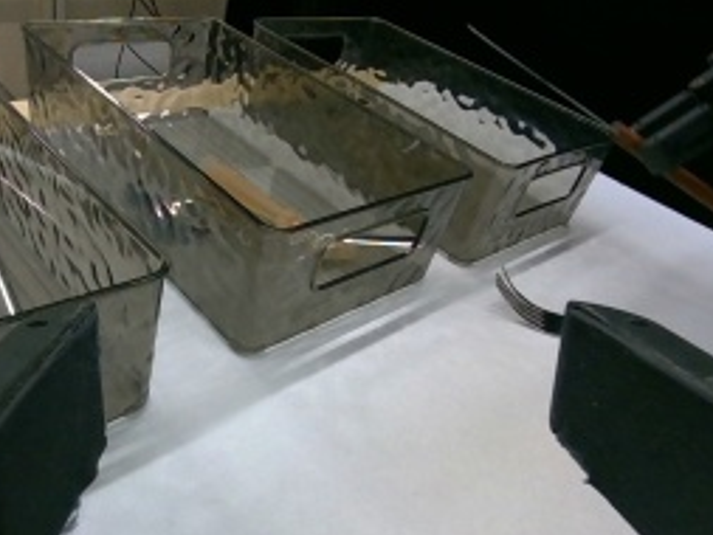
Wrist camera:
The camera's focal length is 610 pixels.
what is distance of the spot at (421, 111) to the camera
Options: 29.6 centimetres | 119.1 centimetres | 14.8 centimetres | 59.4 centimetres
59.4 centimetres

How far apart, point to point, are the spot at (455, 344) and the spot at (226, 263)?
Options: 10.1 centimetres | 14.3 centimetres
14.3 centimetres

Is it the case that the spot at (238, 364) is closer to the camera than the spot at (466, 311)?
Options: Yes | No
Yes

